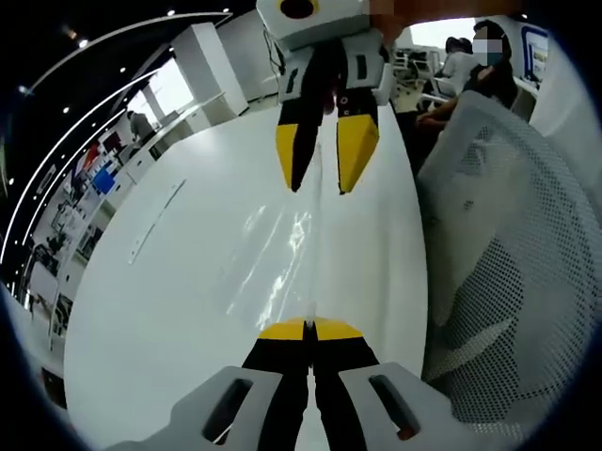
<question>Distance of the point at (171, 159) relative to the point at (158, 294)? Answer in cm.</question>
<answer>Around 75.3 cm.</answer>
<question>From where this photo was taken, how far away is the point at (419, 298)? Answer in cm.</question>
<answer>Close to 17.1 cm.</answer>
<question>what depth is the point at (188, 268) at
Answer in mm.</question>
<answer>280 mm or so.</answer>
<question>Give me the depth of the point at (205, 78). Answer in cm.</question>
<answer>Depth: 302.7 cm.</answer>
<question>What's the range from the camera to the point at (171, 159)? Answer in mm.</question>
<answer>Roughly 744 mm from the viewpoint.</answer>
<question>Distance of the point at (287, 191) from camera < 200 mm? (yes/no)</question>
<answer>no</answer>
